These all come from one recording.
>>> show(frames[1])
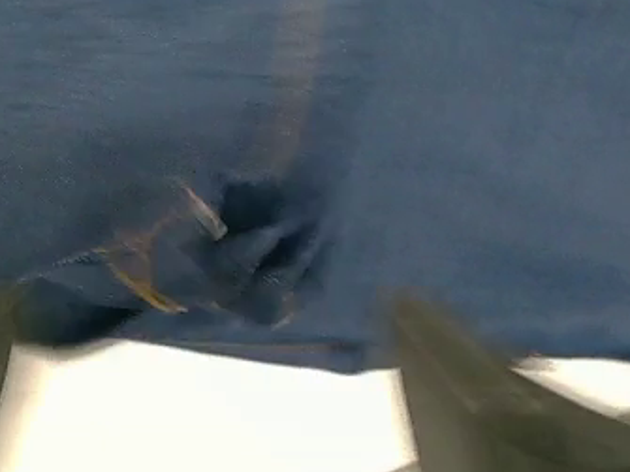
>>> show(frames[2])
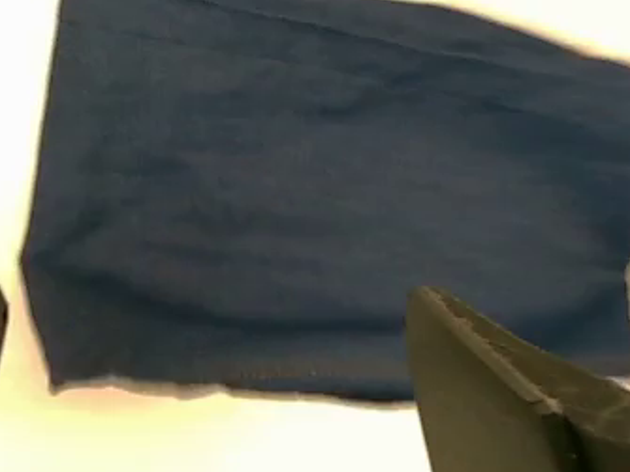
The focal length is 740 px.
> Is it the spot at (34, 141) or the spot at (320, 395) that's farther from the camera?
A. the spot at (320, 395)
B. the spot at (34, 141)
A
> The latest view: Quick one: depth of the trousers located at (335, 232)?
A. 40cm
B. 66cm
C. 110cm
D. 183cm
A
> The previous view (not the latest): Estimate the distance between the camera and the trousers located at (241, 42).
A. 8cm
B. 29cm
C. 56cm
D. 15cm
B
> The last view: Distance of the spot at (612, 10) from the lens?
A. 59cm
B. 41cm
B
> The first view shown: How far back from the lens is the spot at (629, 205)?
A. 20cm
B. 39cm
B
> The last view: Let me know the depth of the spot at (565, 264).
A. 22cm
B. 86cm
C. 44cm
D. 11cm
C
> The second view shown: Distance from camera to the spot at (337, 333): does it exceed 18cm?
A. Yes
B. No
A
